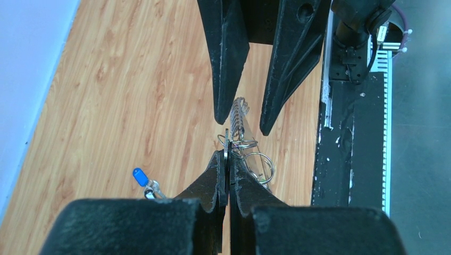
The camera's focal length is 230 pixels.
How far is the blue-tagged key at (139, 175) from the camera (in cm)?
51.5
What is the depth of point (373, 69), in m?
0.468
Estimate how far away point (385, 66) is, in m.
0.464
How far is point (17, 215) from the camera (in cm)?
55.1
